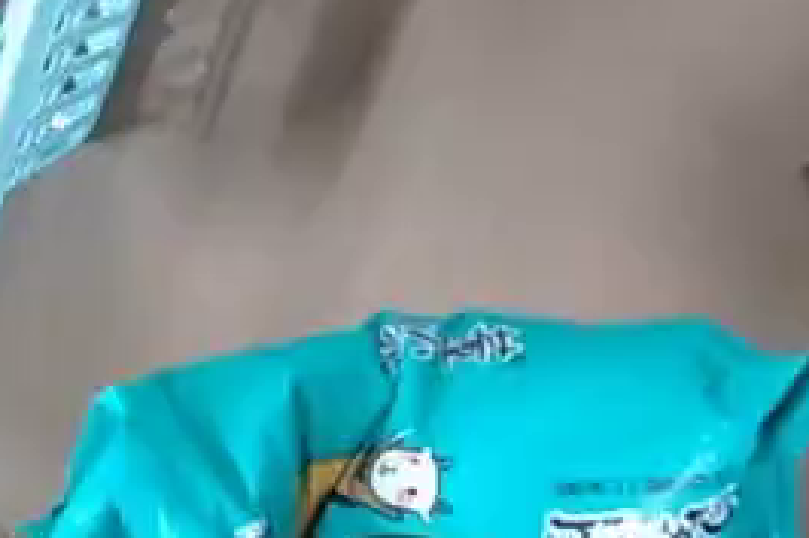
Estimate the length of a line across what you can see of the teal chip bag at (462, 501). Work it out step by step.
Real span ≈ 10.0 cm
Edges: (25, 532), (802, 478)
Span in pixels = √((802 − 25)² + (532 − 478)²) = 779 px
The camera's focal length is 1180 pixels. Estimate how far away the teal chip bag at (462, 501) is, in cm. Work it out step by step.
Depth = focal length × real span ÷ span in pixels = 1180 × 10.0 ÷ 779 = 15.1 cm
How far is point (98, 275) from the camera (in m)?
0.652
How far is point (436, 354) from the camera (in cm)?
16.1
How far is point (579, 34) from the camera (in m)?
0.543
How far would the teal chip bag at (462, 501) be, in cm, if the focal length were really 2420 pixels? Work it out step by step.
Depth = focal length × real span ÷ span in pixels = 2420 × 10.0 ÷ 779 = 31.1 cm
